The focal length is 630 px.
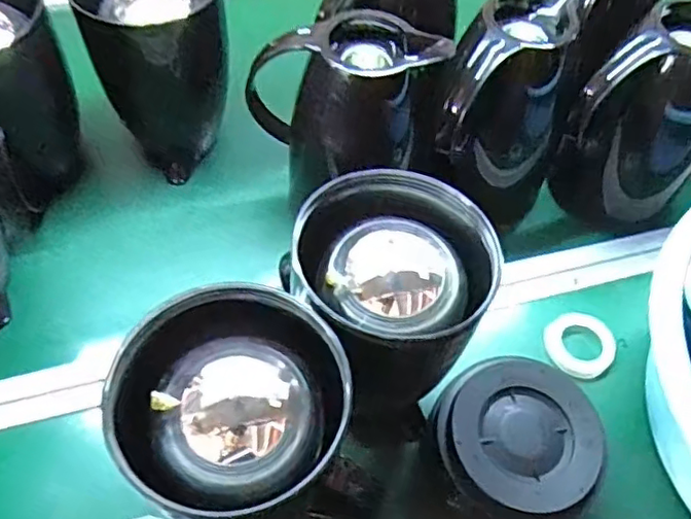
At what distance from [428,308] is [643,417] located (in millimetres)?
246

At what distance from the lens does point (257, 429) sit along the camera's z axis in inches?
14.39

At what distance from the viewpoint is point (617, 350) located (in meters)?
0.56

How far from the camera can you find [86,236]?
0.63 meters

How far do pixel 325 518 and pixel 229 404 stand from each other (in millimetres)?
154

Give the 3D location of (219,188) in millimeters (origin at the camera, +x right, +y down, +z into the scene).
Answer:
(-133, -74, 666)

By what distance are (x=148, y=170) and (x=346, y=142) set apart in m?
0.24

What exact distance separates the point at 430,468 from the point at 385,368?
0.287 feet

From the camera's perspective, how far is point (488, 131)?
584 mm

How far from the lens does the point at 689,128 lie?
1.841ft

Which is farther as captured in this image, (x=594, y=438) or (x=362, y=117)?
(x=362, y=117)

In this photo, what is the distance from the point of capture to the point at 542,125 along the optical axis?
1.860 feet

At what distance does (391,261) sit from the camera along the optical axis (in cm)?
43.1

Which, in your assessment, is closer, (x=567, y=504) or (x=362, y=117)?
(x=567, y=504)

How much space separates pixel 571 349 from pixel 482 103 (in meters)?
0.23

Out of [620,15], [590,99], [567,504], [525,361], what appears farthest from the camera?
[620,15]

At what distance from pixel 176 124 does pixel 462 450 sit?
1.356 ft

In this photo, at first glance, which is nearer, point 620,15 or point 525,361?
point 525,361

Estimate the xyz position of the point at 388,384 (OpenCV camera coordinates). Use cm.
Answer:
(3.5, 10.4, 52.5)

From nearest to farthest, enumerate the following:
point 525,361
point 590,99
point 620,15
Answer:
point 525,361 < point 590,99 < point 620,15

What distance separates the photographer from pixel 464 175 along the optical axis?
2.033ft

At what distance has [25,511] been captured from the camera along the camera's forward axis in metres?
0.51

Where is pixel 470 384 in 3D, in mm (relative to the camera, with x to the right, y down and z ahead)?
(94, 94, 477)
